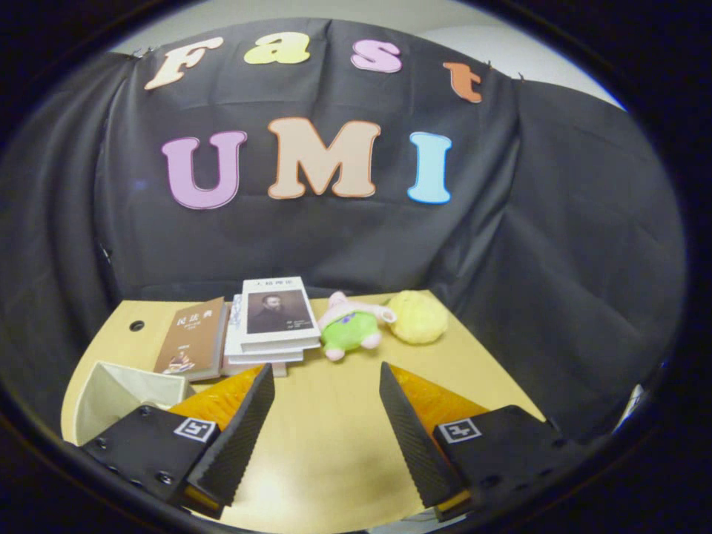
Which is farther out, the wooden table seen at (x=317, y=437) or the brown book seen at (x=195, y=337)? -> The brown book.
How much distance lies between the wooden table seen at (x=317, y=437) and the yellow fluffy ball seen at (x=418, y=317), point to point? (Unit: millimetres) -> About 408 mm.
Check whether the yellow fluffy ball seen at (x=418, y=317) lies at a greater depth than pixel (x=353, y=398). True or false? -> True.
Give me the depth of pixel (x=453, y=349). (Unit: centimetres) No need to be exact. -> About 60 cm.
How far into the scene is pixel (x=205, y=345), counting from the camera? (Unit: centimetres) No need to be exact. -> About 42 cm.
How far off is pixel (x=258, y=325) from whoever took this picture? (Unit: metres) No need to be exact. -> About 0.47 m.
